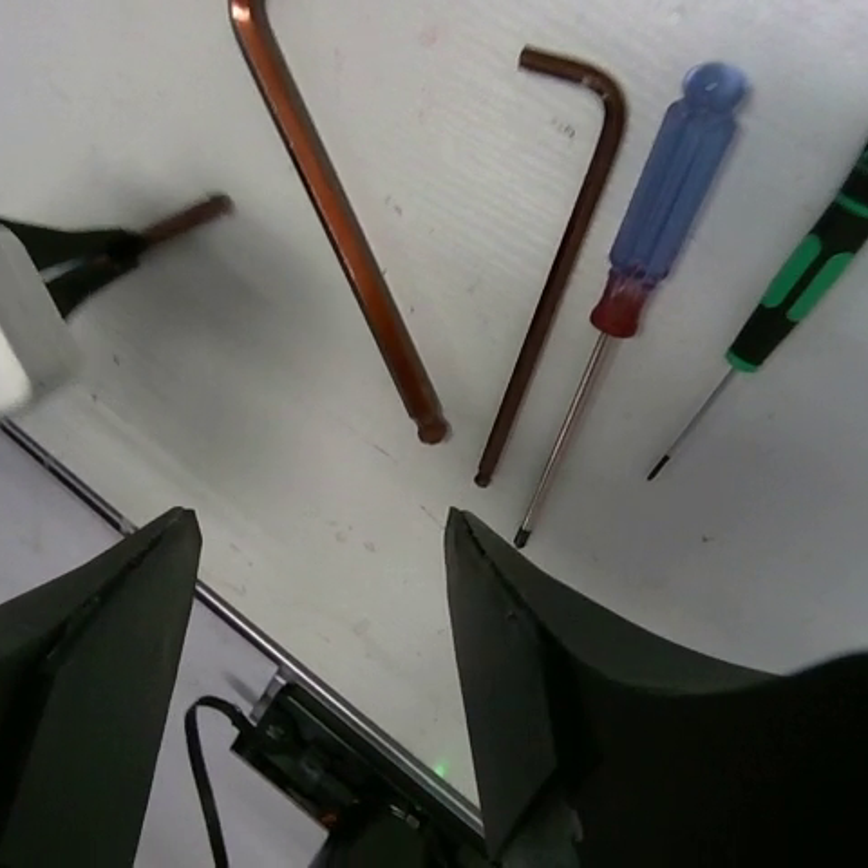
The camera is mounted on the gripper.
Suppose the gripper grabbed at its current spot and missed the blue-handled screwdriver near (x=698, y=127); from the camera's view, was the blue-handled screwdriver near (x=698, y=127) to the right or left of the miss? right
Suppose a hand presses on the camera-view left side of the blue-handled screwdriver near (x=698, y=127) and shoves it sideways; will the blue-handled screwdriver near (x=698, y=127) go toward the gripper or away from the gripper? away from the gripper
